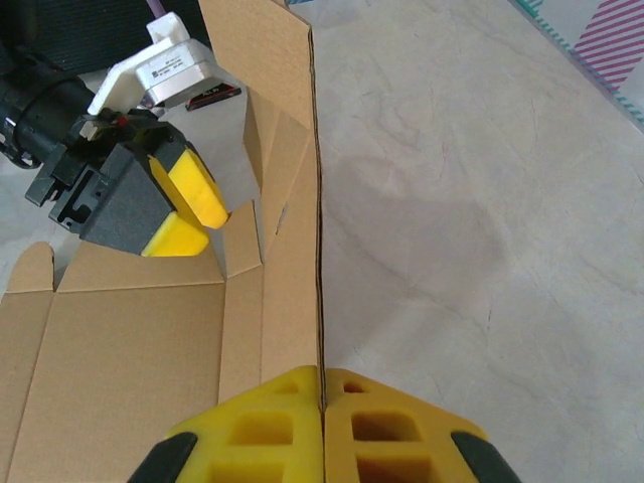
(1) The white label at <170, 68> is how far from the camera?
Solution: About 9.1 inches.
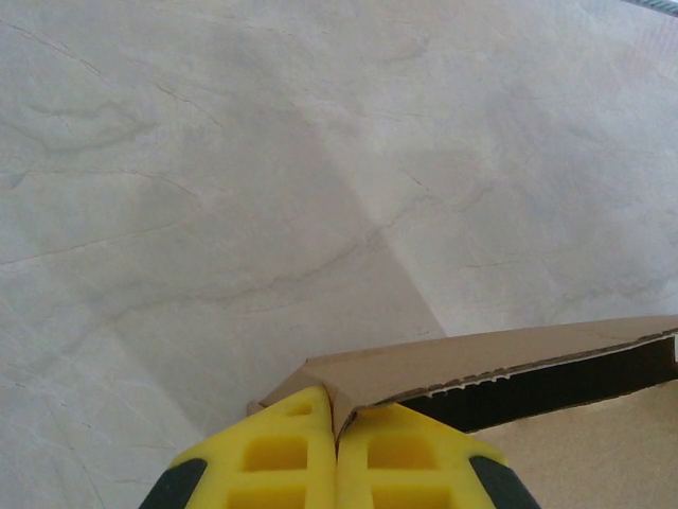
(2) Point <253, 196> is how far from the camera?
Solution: About 10.9 inches.
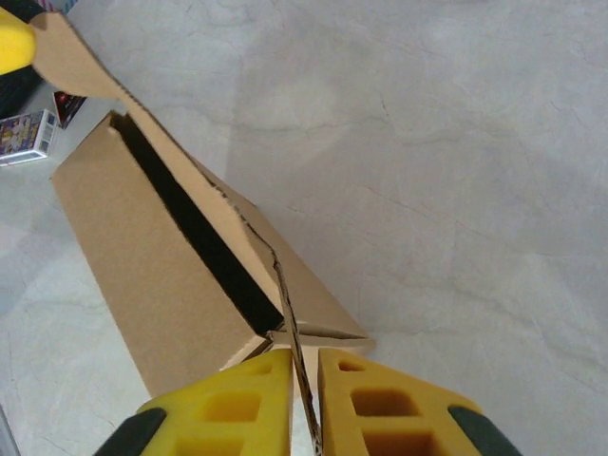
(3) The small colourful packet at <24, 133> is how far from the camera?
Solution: About 18.2 inches.
